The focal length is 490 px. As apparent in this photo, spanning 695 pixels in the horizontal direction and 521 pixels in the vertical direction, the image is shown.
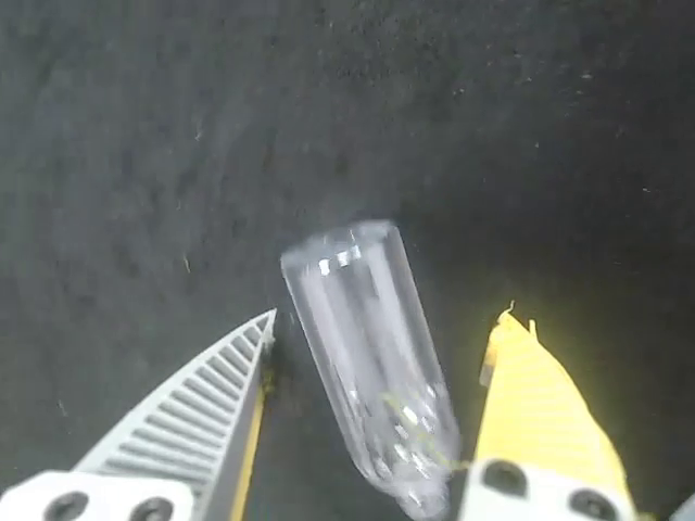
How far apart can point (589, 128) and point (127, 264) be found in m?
0.173

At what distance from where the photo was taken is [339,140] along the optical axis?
0.173 metres

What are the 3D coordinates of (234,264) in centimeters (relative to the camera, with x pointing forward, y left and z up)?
(18.7, 3.8, -0.4)

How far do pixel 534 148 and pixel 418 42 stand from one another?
0.053 meters

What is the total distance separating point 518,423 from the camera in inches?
3.62

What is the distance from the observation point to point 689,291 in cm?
18.3

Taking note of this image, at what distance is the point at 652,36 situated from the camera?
0.160 metres

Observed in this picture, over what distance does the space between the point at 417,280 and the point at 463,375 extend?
43 millimetres

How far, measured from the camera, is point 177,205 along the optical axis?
0.183 meters

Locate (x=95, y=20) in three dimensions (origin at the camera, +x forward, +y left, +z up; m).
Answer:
(0.169, 0.082, 0.080)

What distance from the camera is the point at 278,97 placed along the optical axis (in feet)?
0.558

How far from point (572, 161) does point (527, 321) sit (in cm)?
6.1

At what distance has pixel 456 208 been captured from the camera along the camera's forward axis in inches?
6.96

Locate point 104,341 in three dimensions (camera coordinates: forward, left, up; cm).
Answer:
(19.9, 9.2, -3.5)

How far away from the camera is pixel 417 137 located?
0.171 m

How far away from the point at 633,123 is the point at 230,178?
14.0cm

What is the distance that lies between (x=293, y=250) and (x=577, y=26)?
0.395ft

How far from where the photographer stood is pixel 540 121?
16.8 centimetres
